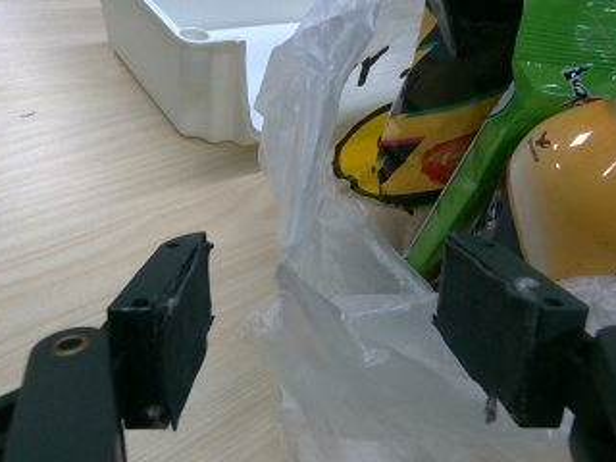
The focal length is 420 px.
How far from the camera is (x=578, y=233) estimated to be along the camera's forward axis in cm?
11.3

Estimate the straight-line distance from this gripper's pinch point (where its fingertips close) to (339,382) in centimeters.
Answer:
8.7

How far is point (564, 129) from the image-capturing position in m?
0.120

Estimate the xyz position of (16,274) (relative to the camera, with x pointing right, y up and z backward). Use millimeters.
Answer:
(-139, -21, -193)

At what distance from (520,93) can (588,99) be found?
2.0cm

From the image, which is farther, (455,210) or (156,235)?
(156,235)

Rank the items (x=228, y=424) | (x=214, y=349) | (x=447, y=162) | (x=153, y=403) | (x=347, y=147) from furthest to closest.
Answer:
(x=347, y=147) > (x=447, y=162) > (x=214, y=349) > (x=228, y=424) > (x=153, y=403)

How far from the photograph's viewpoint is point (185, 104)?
26.7 centimetres

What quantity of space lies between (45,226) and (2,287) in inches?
1.58

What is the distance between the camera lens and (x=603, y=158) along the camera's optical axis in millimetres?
110

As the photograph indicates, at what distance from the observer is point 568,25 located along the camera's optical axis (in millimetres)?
133

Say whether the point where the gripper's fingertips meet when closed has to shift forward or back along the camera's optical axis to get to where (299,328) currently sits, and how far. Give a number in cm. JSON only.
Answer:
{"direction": "forward", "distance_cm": 7.8}

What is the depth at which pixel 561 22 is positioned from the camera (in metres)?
0.133

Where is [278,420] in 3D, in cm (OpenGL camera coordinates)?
(-1.3, -8.0, -17.5)

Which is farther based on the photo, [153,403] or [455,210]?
[455,210]

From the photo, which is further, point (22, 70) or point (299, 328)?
point (22, 70)

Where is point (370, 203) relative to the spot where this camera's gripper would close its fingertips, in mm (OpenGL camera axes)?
(34, 25, -150)

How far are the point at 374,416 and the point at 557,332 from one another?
0.122 m

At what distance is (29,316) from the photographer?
0.181 m

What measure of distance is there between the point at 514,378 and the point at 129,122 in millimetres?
289

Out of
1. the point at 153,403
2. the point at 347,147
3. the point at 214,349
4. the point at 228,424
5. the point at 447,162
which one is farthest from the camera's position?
the point at 347,147

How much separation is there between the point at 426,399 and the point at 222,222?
143 mm

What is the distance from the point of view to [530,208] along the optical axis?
0.403 ft

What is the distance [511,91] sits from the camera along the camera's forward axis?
14.3 cm

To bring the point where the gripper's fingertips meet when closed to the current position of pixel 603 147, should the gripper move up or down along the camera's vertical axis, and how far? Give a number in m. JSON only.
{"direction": "up", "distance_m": 0.029}

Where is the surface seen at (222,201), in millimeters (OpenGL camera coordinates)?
(-53, 18, -256)
